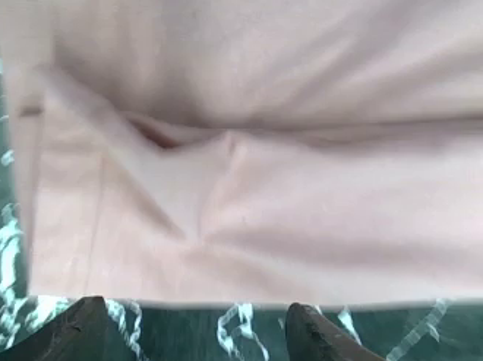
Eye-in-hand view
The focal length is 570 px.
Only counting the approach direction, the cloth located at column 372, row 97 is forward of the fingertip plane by 12 cm.
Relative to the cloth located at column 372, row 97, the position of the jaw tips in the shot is lower.
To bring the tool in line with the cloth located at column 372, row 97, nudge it right.
